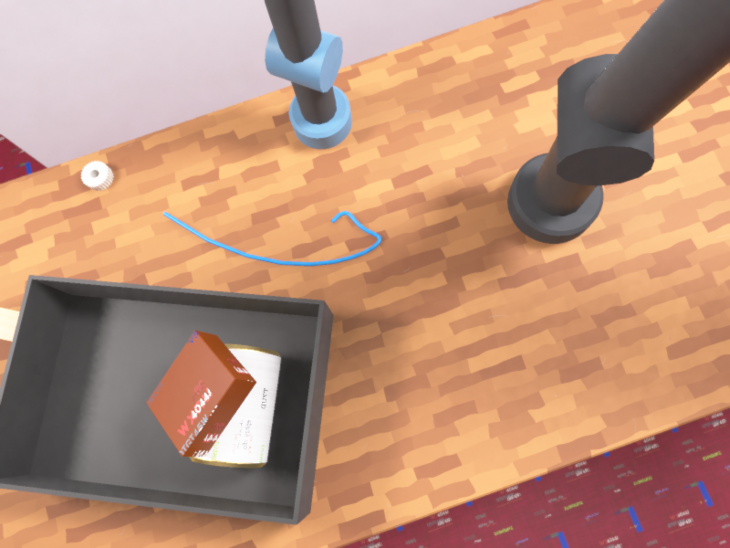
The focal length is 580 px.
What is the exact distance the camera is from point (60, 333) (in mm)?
632

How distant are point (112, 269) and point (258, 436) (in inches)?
10.60

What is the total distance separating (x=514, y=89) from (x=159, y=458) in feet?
1.860

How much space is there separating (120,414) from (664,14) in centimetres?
59.3

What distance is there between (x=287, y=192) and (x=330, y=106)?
0.109 meters

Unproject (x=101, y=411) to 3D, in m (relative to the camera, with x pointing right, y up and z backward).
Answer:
(-0.278, -0.145, -0.611)

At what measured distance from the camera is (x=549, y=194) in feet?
1.851

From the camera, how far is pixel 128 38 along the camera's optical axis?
85.6 cm

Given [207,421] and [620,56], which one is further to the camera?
[207,421]

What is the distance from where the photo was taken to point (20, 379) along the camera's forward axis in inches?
22.54

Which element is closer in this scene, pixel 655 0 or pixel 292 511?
pixel 292 511

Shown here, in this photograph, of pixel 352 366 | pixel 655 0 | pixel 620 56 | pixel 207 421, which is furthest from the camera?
pixel 655 0

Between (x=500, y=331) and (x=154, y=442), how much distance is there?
1.240ft

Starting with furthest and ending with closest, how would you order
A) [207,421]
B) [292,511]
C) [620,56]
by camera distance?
1. [292,511]
2. [207,421]
3. [620,56]

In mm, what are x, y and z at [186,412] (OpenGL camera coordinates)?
(-157, -121, -508)

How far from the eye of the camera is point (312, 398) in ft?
1.737

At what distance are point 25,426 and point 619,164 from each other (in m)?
0.608

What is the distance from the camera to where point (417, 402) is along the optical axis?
1.951 feet

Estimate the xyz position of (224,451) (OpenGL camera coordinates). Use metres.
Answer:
(-0.127, -0.160, -0.520)

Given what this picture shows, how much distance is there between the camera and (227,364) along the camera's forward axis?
505 millimetres

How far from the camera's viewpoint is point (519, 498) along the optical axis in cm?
123.3

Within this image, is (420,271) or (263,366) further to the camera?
(420,271)

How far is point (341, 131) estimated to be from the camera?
65.1 centimetres
